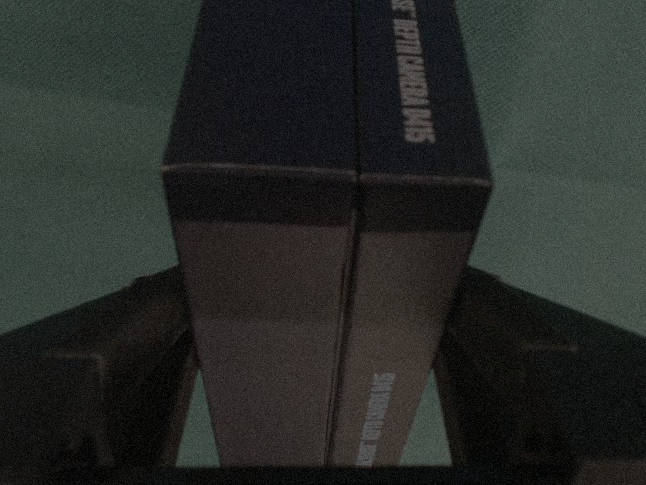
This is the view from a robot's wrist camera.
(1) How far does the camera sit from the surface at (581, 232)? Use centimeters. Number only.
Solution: 24.8
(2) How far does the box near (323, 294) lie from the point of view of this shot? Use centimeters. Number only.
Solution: 11.1
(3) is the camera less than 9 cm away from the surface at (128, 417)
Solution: no
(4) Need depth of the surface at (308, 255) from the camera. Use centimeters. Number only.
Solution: 10.2
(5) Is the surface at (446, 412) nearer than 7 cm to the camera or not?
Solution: no
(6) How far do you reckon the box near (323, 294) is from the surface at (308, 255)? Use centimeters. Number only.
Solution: 1.2
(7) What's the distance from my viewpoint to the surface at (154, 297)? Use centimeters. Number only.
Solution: 11.9
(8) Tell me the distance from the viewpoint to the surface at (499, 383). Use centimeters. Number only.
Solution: 10.3
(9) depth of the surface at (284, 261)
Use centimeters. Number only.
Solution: 10.3
